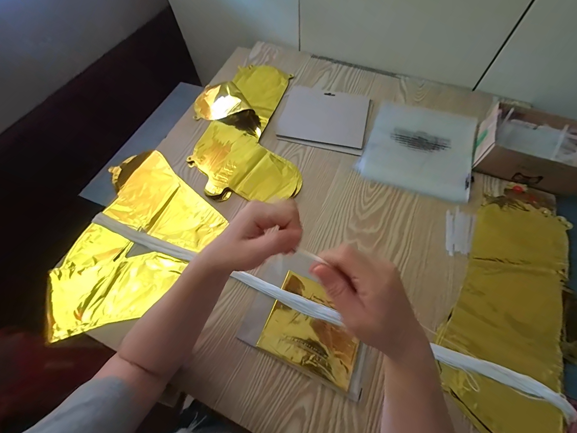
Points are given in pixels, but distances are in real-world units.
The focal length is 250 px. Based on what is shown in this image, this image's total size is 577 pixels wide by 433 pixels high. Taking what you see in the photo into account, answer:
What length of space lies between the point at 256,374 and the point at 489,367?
32.6 cm

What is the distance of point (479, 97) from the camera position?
609 millimetres

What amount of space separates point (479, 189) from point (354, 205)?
244mm

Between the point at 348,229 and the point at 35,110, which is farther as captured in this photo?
the point at 35,110

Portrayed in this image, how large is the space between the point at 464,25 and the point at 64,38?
1.104m

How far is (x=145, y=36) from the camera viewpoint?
34.09 inches

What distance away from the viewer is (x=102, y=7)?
0.812m

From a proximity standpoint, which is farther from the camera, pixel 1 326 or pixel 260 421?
pixel 1 326

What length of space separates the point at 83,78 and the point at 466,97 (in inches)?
42.52

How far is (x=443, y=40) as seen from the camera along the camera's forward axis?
602 mm

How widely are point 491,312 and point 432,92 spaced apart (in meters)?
0.515

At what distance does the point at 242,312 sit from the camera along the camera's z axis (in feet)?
1.324

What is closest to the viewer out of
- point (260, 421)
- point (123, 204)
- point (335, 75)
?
point (260, 421)

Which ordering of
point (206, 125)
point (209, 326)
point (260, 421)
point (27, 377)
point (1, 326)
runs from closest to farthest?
point (260, 421) → point (209, 326) → point (206, 125) → point (27, 377) → point (1, 326)

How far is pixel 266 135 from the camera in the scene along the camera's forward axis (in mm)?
574

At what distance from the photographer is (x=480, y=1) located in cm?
53.4

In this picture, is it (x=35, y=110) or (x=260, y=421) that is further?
(x=35, y=110)

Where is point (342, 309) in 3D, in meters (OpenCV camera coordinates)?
(0.044, 0.075, 0.203)

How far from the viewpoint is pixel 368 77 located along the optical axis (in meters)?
0.660

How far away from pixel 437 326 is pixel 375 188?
0.257m

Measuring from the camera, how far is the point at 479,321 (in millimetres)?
378

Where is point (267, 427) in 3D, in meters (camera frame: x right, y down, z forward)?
(-0.028, 0.282, 0.335)

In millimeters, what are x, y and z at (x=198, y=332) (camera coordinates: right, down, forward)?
(-117, 150, 323)
